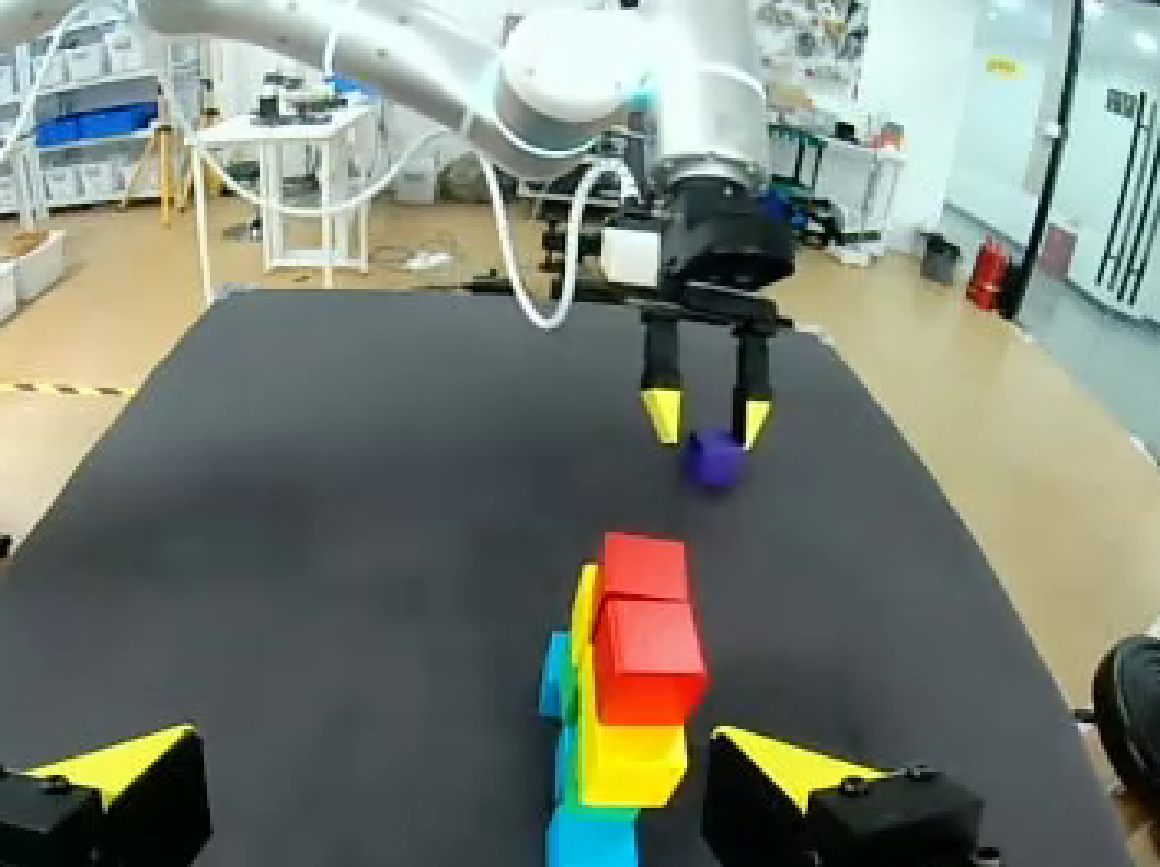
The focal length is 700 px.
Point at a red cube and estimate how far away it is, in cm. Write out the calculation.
Pixel: (645, 648)
Edges: (650, 602), (650, 724)
Size in pixels = 724 - 602 = 122 px
Actual size: about 3.9 cm
Depth = focal length * actual size / size in pixels = 700 * 3.9 / 122 = 22.4 cm
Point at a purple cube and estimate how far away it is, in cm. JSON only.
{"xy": [711, 461], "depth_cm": 46.9}
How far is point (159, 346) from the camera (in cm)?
225.5
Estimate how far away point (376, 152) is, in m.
3.631
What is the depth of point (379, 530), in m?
0.422
